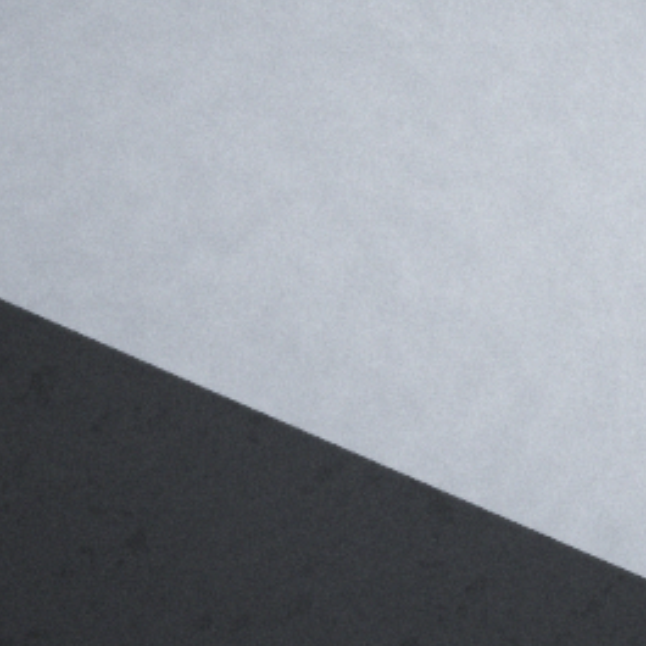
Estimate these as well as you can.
Along the viewing direction, how far away is the spot at pixel [169, 118]? Reply in plain English.
It's about 87.6 cm away.
Can you tell me whether the spot at pixel [79, 86] or the spot at pixel [52, 644] is closer to the camera? Reply in plain English.
The spot at pixel [52, 644], I think.
Give me the range from the camera to the spot at pixel [64, 49]. Reply in plain English.
Roughly 85.5 cm from the viewpoint.
How far is it from the spot at pixel [79, 86] over to the spot at pixel [264, 481]? Reply in plain English.
Close to 88.9 cm.
What is the distance between the camera and the spot at pixel [264, 481]? Reply in plain English.
15.3 cm.
